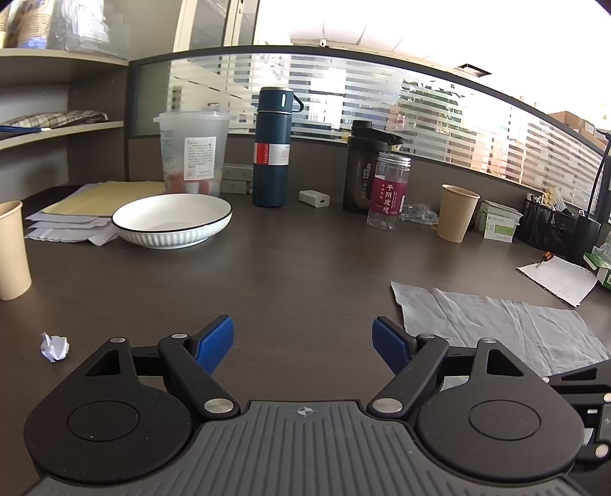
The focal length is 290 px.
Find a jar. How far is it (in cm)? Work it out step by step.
Pixel: (389, 195)
Opposite edges: (371, 188), (406, 194)
Apparent span = sqrt((406 - 371)^2 + (194 - 188)^2) = 36 px
Physical span ≈ 6.1 cm
Depth = focal length * physical span / apparent span = 290 * 6.1 / 36 = 49.1 cm
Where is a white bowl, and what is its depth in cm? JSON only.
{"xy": [172, 221], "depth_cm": 41.4}
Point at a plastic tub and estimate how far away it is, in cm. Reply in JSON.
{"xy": [193, 152], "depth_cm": 45.2}
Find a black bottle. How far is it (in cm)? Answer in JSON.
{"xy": [363, 164], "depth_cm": 51.0}
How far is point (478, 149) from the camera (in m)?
0.560
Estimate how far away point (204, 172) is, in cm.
48.3
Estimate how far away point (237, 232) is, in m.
0.409
